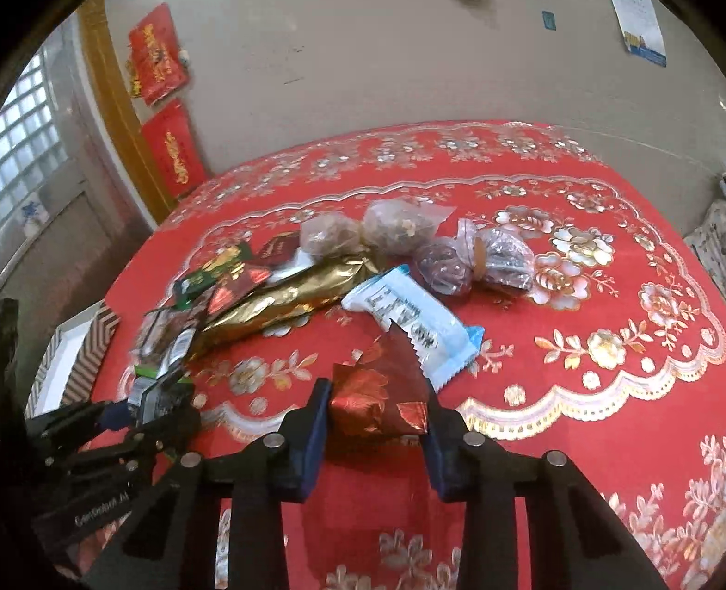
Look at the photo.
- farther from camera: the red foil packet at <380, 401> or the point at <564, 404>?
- The point at <564, 404> is further away.
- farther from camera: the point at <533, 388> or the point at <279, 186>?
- The point at <279, 186> is further away.
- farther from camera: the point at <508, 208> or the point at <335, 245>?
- The point at <508, 208> is further away.
